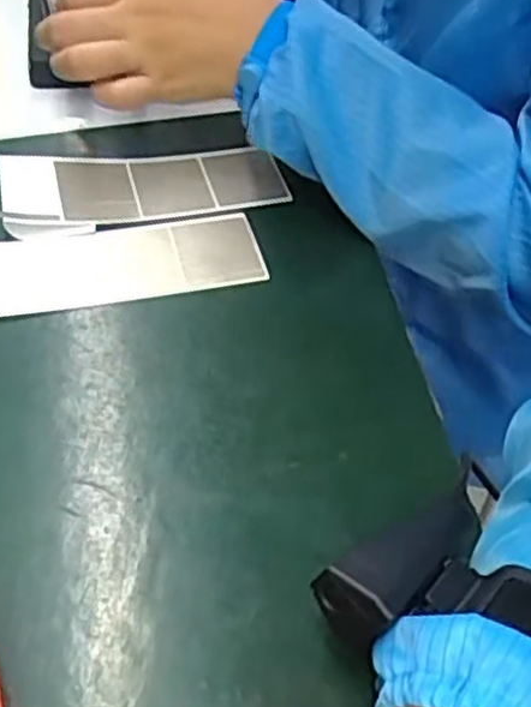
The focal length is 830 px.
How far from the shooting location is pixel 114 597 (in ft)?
1.116

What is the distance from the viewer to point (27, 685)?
0.317 meters

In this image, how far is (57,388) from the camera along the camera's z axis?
40.5 cm

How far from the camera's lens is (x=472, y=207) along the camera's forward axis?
0.437m

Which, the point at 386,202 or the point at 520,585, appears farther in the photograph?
the point at 386,202

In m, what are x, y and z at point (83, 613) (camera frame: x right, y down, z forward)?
(-0.073, 0.104, 0.336)

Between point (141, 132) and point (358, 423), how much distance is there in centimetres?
24.8

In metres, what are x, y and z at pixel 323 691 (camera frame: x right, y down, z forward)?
(0.022, 0.130, 0.325)

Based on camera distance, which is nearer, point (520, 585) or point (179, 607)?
point (520, 585)

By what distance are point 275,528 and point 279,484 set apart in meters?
0.022

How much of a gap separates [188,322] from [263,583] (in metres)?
0.148

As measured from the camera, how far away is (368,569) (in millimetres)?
309

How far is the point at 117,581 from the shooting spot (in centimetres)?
34.5

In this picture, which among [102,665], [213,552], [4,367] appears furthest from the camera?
[4,367]

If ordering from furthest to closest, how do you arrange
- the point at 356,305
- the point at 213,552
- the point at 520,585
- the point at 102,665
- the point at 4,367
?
the point at 356,305, the point at 4,367, the point at 213,552, the point at 102,665, the point at 520,585

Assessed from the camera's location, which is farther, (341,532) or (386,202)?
(386,202)

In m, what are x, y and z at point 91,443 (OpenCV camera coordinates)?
(-0.081, 0.042, 0.387)

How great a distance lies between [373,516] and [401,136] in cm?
19.9

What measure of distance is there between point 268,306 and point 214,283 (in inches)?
1.31

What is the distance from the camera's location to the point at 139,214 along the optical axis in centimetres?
48.6

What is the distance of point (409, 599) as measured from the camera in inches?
11.94

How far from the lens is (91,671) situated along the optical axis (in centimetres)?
32.1

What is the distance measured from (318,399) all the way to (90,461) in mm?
113
